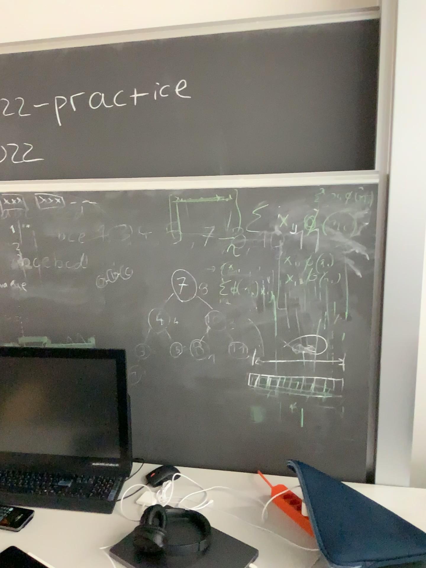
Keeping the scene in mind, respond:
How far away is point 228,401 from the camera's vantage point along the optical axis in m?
1.50

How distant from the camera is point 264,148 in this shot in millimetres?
1442

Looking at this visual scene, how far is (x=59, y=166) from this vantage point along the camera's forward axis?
1593 millimetres

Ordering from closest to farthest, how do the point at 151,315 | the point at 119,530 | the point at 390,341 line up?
1. the point at 119,530
2. the point at 390,341
3. the point at 151,315

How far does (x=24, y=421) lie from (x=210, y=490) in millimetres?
595

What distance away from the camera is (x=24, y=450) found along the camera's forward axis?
4.69 ft

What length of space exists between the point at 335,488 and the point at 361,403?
308 mm

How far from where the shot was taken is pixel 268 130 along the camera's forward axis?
143cm

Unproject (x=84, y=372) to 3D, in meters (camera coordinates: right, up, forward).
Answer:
(-0.37, -0.27, 1.36)

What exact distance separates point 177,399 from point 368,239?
30.6 inches

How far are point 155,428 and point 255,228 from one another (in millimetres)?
747

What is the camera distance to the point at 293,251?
1.37 metres

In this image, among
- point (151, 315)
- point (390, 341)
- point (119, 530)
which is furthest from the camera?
point (151, 315)

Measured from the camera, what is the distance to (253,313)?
1432 millimetres

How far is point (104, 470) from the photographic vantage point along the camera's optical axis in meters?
1.40

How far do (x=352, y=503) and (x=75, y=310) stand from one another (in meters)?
0.99

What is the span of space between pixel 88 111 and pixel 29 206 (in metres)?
0.36

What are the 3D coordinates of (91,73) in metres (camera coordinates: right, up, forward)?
(-0.39, 0.65, 1.51)

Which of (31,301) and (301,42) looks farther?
(31,301)

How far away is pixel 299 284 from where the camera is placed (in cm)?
139

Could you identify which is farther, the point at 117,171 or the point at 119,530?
the point at 117,171

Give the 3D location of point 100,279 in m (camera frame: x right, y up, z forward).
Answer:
(-0.36, -0.01, 1.51)

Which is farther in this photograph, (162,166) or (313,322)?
(162,166)
